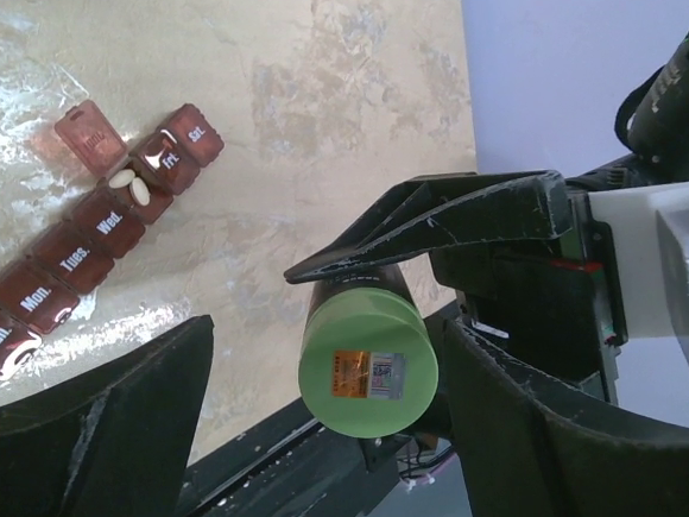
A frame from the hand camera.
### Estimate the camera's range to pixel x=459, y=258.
0.227 m

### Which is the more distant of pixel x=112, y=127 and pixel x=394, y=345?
pixel x=112, y=127

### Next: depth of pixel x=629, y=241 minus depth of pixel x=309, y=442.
-0.277 m

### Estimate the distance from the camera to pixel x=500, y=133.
0.697 m

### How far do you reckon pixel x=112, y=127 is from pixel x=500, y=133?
0.576 m

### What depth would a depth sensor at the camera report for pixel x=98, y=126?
0.268 m

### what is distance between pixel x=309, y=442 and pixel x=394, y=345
0.314 m

